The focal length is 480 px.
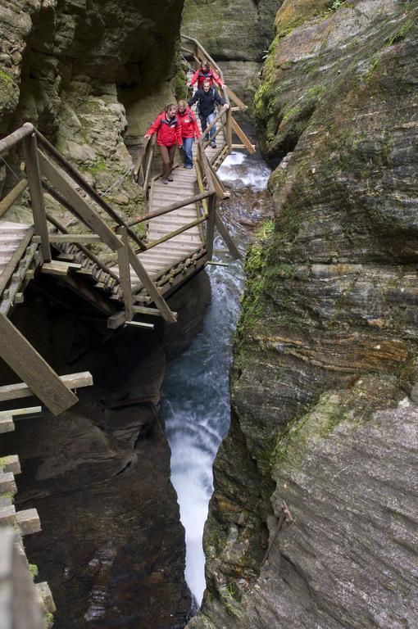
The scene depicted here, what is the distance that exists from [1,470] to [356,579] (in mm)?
2536

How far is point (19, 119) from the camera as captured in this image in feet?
23.7

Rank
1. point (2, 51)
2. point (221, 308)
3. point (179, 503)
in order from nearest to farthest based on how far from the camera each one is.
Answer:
point (2, 51) → point (179, 503) → point (221, 308)

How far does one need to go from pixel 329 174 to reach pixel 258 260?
1.35 m

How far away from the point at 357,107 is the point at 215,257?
956 cm

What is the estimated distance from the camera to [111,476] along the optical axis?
301 inches

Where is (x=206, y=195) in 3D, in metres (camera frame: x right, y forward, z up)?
(-0.03, 7.86, 1.95)

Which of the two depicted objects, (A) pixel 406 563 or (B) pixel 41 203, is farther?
(B) pixel 41 203

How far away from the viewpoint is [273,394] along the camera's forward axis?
4.62 meters

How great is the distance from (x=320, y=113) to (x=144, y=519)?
644 cm

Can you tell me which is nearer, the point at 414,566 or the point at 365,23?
the point at 414,566

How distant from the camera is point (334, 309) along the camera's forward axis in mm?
4359

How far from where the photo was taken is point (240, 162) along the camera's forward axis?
17.7 m

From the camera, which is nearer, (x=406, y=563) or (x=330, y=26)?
(x=406, y=563)

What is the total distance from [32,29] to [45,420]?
5.60 meters

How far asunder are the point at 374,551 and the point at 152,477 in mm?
5353

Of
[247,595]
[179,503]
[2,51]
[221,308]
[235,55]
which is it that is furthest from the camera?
[235,55]

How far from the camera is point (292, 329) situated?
4.68m

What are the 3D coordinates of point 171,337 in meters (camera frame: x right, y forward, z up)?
(-0.84, 10.87, -0.53)

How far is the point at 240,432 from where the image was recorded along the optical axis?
200 inches

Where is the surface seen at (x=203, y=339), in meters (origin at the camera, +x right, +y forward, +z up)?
(-0.13, 11.68, -0.61)

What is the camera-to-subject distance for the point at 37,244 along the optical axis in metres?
4.86

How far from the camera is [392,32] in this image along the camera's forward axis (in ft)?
15.9
